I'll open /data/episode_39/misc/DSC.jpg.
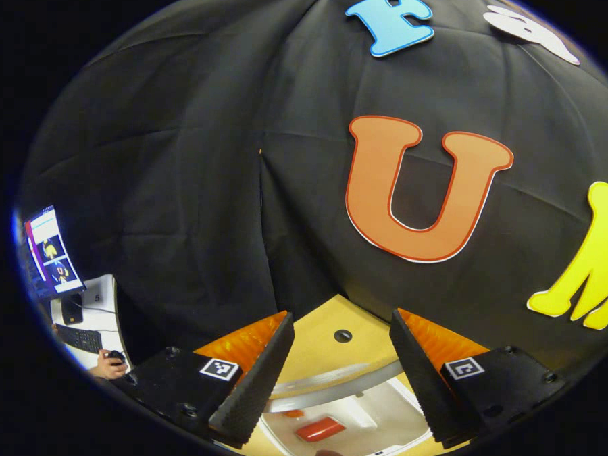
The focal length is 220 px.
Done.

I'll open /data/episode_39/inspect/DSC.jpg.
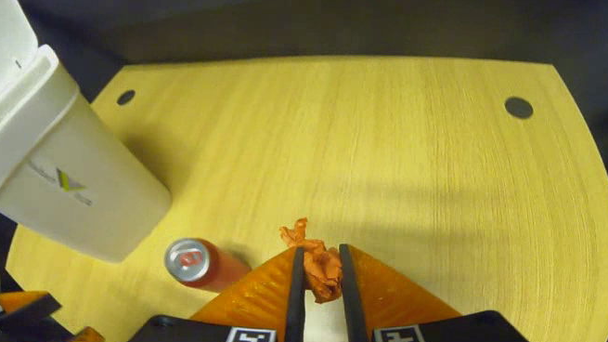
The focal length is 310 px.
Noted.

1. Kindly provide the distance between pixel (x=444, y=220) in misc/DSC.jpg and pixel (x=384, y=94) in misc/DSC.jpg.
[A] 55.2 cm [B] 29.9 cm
[B]
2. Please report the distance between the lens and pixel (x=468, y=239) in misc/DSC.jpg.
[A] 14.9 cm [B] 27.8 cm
[B]
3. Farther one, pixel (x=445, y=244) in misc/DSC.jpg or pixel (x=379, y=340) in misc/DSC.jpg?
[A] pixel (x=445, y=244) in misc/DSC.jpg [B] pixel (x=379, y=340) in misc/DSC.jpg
[B]
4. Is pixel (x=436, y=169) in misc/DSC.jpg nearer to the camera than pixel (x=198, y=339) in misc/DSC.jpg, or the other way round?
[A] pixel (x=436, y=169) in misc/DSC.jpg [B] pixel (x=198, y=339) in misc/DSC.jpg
[A]
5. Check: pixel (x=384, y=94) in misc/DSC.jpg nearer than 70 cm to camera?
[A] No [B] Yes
[B]
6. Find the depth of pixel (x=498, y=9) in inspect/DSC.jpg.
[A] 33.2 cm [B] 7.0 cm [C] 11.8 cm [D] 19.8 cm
[A]
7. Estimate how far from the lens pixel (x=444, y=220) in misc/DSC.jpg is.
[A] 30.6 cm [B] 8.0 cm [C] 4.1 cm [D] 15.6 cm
[A]
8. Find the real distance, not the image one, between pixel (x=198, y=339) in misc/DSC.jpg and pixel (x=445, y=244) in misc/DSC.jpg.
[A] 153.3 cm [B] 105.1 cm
[B]
